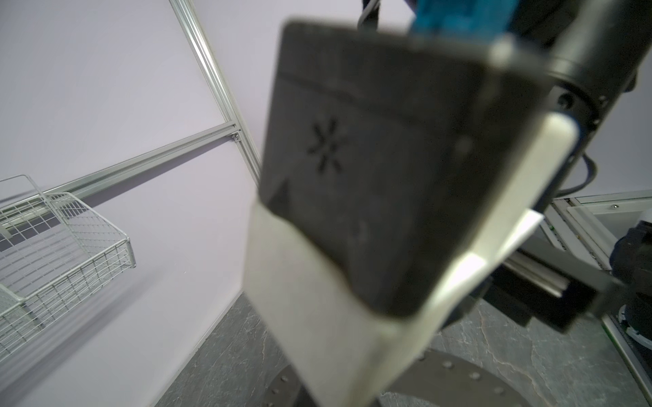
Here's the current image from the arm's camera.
Does the spot at (199,268) lie farther from the camera than the spot at (81,106)? yes
For this image, determine the depth of the spot at (112,118). Tell me briefly. The spot at (112,118) appears at a camera distance of 44.7 centimeters.
need distance the spot at (199,268) to the spot at (81,106)
Tell me briefly. The real-world distance between the spot at (199,268) and the spot at (81,106) is approximately 38.0 centimeters.
